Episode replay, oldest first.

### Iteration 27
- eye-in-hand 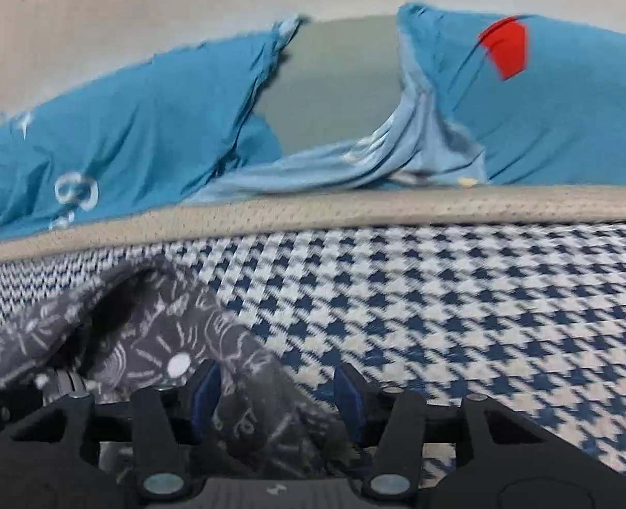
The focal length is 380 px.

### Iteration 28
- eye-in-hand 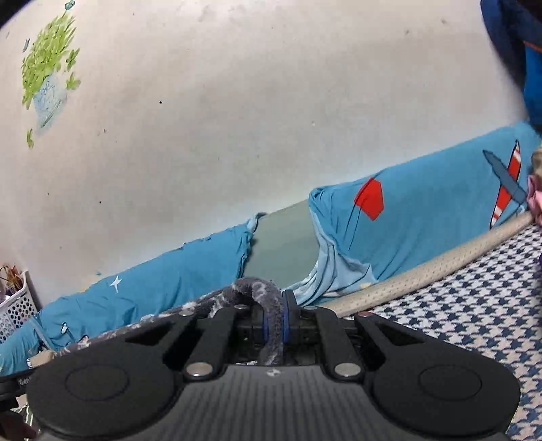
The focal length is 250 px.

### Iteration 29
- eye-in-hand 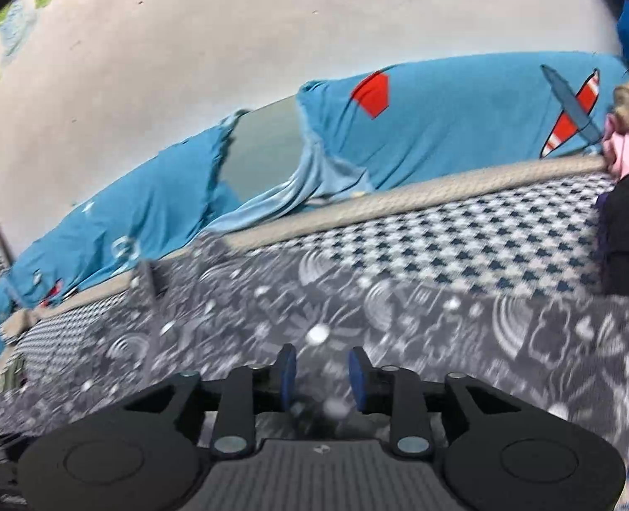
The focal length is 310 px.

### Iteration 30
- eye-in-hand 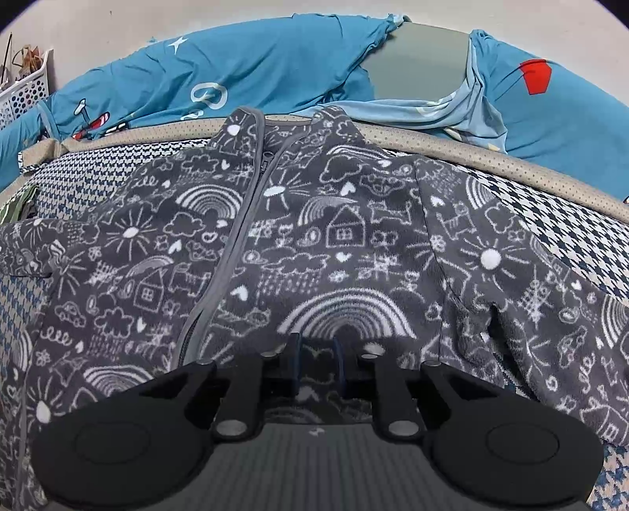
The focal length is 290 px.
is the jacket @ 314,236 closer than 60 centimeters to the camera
yep
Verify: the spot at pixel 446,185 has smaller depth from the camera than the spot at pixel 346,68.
yep
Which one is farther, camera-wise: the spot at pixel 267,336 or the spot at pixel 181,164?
spot at pixel 181,164
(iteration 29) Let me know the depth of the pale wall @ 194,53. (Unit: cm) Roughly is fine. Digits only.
40
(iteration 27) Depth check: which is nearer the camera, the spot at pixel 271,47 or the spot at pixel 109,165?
spot at pixel 271,47
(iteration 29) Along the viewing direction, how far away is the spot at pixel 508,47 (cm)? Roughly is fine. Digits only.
33
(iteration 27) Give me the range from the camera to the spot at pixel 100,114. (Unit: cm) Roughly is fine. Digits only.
36
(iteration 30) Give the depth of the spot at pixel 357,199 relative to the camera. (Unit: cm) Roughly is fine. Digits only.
24
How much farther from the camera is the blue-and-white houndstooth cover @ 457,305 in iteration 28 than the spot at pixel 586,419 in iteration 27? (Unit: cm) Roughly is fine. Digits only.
10
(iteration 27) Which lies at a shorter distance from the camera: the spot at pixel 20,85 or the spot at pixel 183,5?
spot at pixel 183,5
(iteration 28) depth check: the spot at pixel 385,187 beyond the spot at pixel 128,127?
nope
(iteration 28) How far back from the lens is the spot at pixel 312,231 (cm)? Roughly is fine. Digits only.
40
